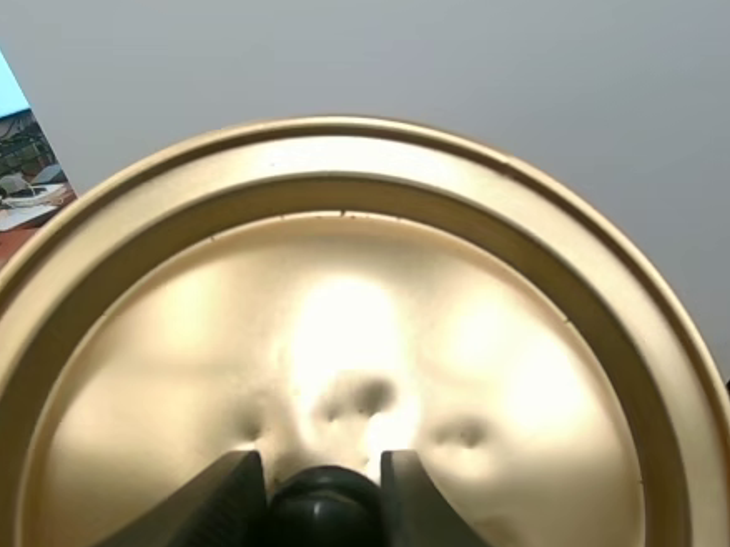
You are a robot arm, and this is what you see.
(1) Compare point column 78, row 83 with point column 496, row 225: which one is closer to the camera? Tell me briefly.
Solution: Closer: point column 496, row 225
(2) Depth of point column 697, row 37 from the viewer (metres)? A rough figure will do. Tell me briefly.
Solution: 0.41 m or so.
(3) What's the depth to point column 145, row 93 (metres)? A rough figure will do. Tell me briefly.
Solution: Its depth is about 0.53 m.
